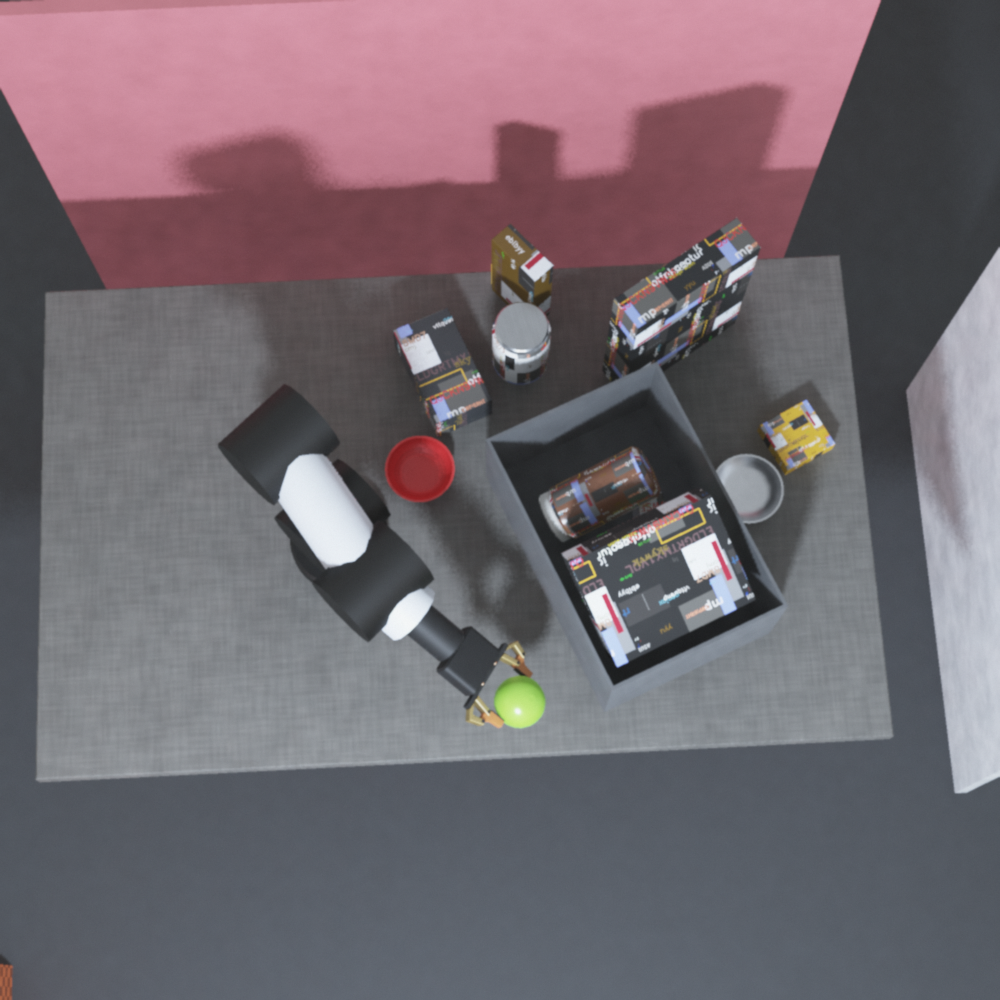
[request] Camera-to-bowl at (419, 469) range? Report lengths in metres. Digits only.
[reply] 2.60
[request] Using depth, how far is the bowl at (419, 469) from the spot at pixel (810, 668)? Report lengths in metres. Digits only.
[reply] 0.62
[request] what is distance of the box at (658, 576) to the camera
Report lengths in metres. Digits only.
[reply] 2.36
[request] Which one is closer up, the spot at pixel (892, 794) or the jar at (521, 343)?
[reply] jar at (521, 343)
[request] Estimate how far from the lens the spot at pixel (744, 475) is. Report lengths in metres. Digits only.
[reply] 2.60
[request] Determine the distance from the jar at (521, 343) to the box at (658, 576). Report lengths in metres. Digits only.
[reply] 0.40
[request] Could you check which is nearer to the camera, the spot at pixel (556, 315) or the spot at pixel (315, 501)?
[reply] spot at pixel (315, 501)
